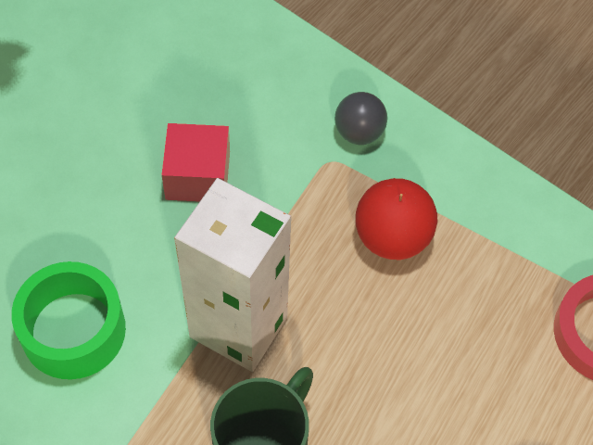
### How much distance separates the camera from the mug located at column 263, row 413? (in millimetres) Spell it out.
One thousand four millimetres

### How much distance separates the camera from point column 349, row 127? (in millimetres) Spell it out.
One thousand one hundred thirty-one millimetres

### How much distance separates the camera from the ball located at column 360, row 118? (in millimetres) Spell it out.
One thousand one hundred twenty-six millimetres

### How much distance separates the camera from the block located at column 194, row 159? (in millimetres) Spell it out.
One thousand one hundred millimetres

